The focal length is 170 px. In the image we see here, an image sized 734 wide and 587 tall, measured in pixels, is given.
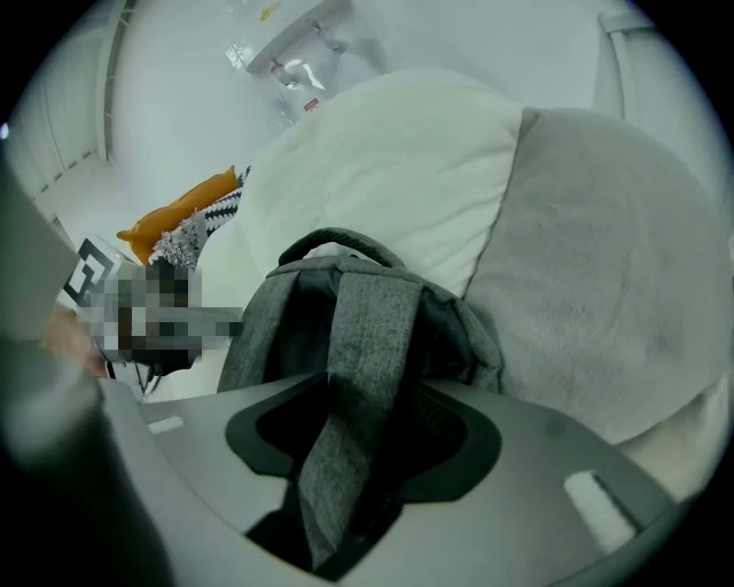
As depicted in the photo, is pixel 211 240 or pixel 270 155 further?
pixel 211 240

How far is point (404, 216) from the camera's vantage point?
5.45 inches

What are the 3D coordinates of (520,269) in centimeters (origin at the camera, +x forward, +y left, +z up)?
(9.2, -10.1, 1.3)

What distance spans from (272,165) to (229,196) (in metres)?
0.453

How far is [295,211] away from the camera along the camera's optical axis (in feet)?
0.685

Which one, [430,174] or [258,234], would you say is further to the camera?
[258,234]

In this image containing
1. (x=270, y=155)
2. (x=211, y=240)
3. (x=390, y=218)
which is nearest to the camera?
(x=390, y=218)

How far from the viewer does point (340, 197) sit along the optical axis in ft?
0.561

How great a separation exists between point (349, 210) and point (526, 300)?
169 millimetres

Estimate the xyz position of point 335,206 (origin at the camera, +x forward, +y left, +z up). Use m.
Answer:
(0.180, 0.035, 0.092)

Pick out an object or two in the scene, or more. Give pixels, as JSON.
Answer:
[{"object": "grey cushion", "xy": [618, 265]}]

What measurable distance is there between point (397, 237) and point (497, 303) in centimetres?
9.5

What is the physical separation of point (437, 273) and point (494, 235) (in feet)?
0.183

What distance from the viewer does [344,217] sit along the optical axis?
0.174 m

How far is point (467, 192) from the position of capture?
11.2 cm

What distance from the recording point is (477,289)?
12.6cm

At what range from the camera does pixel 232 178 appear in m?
0.537

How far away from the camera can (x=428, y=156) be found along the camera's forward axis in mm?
112
